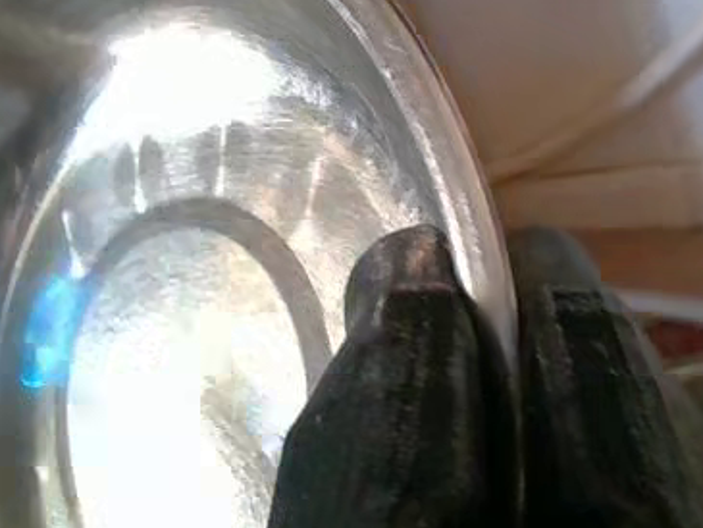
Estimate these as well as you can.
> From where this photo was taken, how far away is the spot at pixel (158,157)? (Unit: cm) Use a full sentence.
In this image, the depth of the spot at pixel (158,157) is roughly 15.2 cm.
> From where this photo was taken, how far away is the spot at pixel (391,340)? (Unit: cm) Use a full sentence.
In this image, the depth of the spot at pixel (391,340) is roughly 7.1 cm.
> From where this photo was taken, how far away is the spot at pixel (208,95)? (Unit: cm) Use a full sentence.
In this image, the depth of the spot at pixel (208,95) is roughly 14.1 cm.
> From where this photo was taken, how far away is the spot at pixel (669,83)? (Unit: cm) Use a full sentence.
In this image, the depth of the spot at pixel (669,83) is roughly 34.6 cm.
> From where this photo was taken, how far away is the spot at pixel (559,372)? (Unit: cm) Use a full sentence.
In this image, the depth of the spot at pixel (559,372) is roughly 6.6 cm.
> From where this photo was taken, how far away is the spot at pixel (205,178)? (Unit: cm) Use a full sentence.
In this image, the depth of the spot at pixel (205,178) is roughly 14.4 cm.
